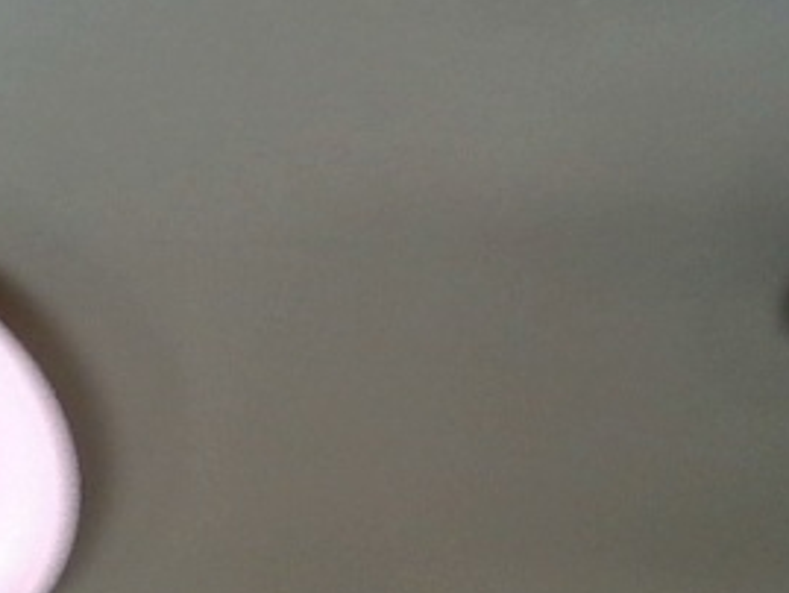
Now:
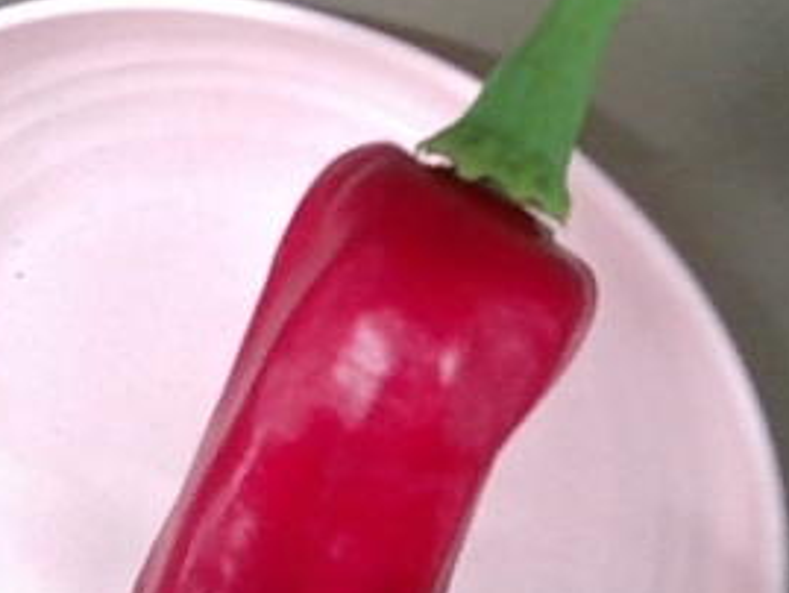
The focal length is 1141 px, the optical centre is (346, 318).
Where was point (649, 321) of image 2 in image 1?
out of view
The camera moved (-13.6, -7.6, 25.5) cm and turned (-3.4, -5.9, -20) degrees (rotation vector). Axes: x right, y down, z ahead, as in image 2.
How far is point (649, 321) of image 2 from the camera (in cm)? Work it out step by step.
Same point in image 1: out of view, so can't triangulate
Depth: about 17.8 cm
